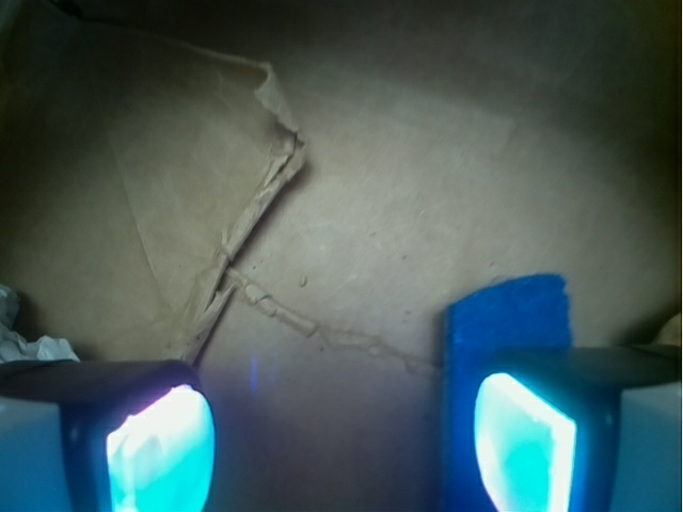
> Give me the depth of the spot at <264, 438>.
9.1 centimetres
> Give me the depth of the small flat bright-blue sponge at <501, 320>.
7.4 centimetres
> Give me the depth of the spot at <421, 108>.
9.6 centimetres
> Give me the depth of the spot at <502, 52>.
8.6 centimetres
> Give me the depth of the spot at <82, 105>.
10.3 centimetres
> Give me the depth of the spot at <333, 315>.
9.3 centimetres
